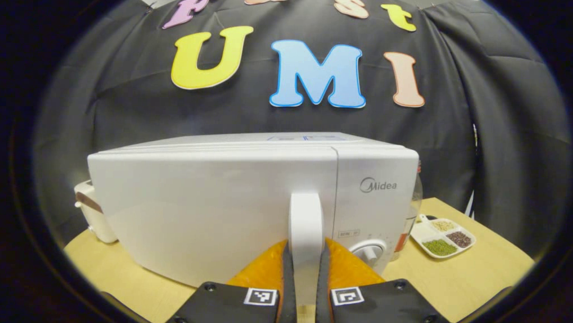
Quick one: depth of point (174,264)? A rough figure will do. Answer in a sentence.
Point (174,264) lies at roughly 16 cm from the camera.

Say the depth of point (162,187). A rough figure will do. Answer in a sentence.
Seen from the camera, point (162,187) lies at a depth of 14 cm.

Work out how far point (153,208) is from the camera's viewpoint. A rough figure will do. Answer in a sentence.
Point (153,208) sits 14 cm from the camera.

